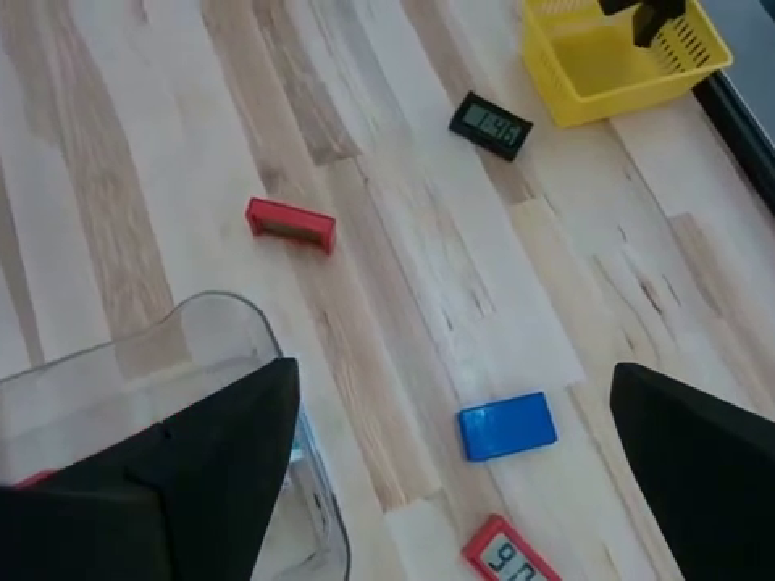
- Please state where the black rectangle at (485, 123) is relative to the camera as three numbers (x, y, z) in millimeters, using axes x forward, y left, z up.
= (439, -65, 143)
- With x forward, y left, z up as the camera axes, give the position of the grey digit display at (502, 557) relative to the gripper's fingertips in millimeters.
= (226, -51, -152)
